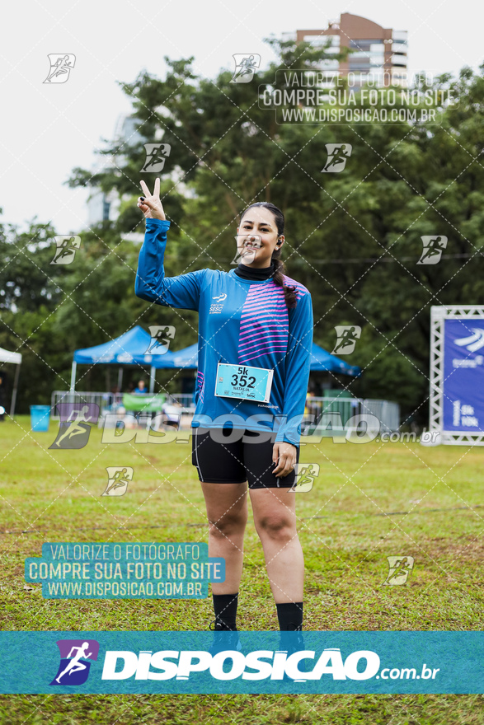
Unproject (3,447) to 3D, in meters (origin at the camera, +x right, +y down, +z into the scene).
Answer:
(-4.30, 1.54, 13.05)

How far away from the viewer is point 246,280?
9.66 feet

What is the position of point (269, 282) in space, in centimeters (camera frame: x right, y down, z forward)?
(11, -32, 294)

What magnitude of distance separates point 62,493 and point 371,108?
655 inches

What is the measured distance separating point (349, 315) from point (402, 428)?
4.32m

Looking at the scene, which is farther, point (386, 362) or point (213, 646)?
point (386, 362)

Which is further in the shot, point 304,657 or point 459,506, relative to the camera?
point 459,506

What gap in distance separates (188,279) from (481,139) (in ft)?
68.6

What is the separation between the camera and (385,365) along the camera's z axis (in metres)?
25.3

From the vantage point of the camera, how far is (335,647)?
3.02 m

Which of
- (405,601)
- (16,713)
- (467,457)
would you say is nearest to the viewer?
(16,713)

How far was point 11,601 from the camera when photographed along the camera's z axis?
3.71m

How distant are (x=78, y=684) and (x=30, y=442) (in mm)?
12593

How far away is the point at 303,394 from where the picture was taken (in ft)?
9.43

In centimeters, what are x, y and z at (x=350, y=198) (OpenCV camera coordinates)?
(323, -492, 2162)

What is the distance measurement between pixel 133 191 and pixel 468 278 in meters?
11.1

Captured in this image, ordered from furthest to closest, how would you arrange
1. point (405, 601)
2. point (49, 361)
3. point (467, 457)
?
point (49, 361) > point (467, 457) > point (405, 601)

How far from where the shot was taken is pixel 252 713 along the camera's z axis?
8.11 ft

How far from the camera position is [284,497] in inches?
110

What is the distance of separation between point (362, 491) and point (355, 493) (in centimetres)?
22

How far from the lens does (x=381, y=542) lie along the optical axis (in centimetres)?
555

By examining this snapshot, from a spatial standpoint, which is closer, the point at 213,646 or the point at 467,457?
the point at 213,646

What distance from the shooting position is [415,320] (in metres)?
25.0
